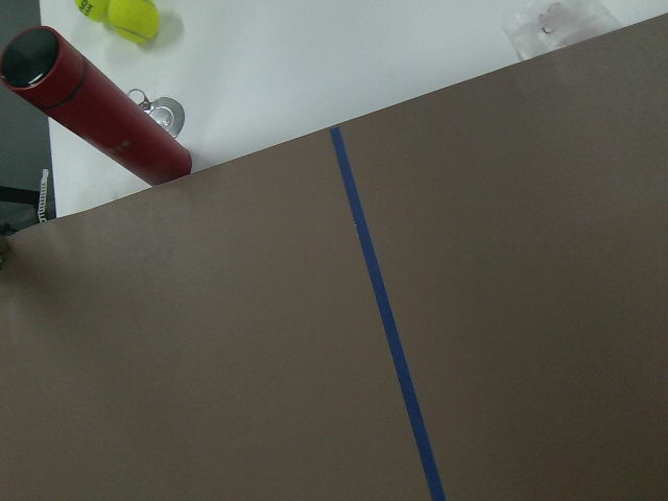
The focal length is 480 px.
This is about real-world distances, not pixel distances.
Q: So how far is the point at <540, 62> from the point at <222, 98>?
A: 35.9 centimetres.
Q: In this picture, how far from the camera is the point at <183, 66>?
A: 62.1 centimetres.
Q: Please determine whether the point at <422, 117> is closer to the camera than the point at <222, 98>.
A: Yes.
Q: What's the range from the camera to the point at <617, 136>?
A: 40.8 centimetres.
